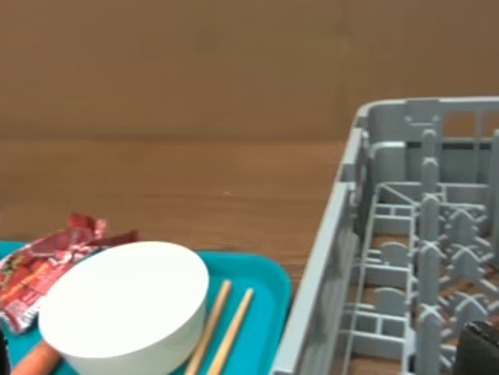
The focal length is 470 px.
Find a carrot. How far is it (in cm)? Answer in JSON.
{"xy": [35, 368], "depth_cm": 32.2}
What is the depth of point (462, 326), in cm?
30.0
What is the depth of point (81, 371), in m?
0.303
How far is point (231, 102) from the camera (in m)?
0.669
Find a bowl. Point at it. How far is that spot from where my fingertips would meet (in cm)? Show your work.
Where the fingertips would meet: pixel (228, 345), depth ≈ 9.5 cm
Bowl: pixel (122, 307), depth ≈ 33.6 cm
Ahead = object depth − fingertip depth = 33.6 − 9.5 = 24.1 cm
Right of the fingertips ≈ -7.6 cm
Down from the fingertips ≈ 6.2 cm
Straight-line distance = √(ahead² + right² + down²) = √(24.1² + (-7.6)² + 6.2²) = 26.0 cm
